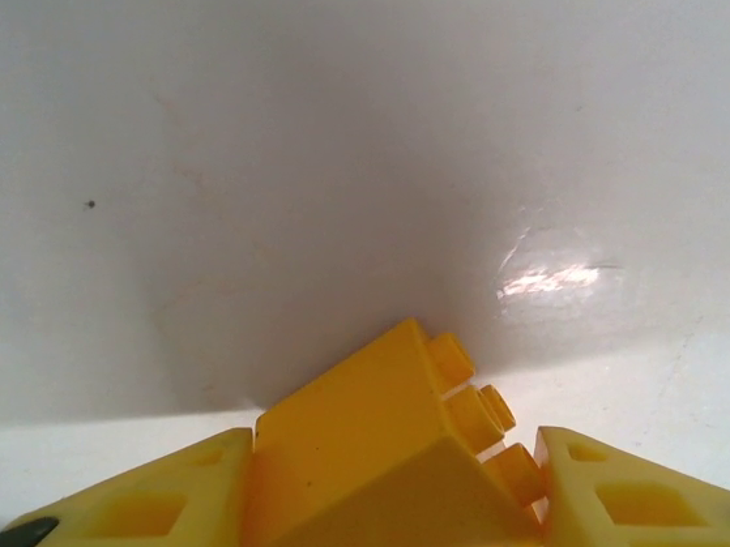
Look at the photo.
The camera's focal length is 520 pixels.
> Let me know the depth of pixel (131, 149). Tell me briefly.
It's roughly 8.4 cm from the lens.
> Tell me how far into the scene pixel (22, 466) sits, measured from the camera. Tell me briefly.
Approximately 10.8 cm.
> Distance of pixel (577, 357) relative to pixel (148, 424)? Tell me briefly.
About 9.1 cm apart.
